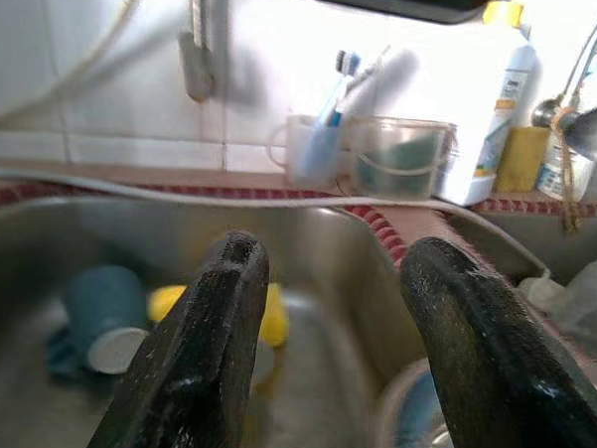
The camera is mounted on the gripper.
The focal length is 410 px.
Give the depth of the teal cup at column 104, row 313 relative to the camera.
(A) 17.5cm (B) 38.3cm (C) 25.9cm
B

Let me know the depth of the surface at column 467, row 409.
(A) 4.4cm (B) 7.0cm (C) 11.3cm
B

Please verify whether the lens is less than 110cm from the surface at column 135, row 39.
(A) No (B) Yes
B

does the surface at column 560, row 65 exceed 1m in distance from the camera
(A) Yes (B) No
B

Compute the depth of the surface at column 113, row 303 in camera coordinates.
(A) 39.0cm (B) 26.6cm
A

